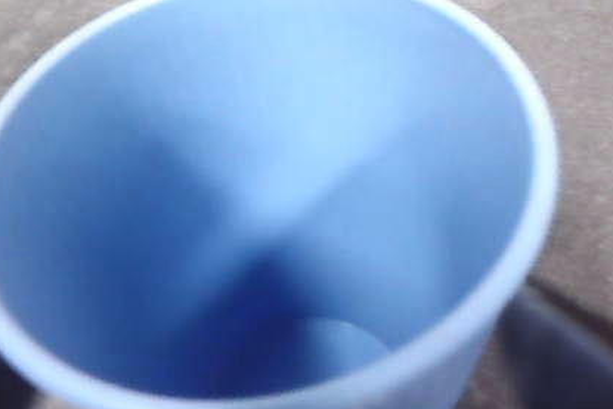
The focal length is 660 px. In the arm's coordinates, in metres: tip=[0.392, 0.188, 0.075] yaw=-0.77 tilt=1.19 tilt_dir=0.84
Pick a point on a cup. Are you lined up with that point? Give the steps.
Cup: pixel (254, 198)
Where the gripper would land if lowered straight down: (295, 394)
Error right in the picture ≈ -0.005 m
Error up in the picture ≈ 0.020 m
Picture right, in the arm's axes = (cos(yaw), sin(yaw)) = (cos(-0.77), sin(-0.77)) = (0.718, -0.696)
Picture up, in the arm's axes = (-sin(yaw), cos(yaw)) = (0.696, 0.718)
Move = error right · picture right + error up · picture up = -0.005 · (0.718, -0.696) + 0.020 · (0.696, 0.718) = (0.010, 0.018) m
New position = tip + move = (0.392, 0.188) + (0.010, 0.018) = (0.402, 0.206) m
Length of the move = √(0.010² + 0.018²) = 0.021 m
Lined up (within 0.02 m)? 0.021 ≥ 0.02, so no
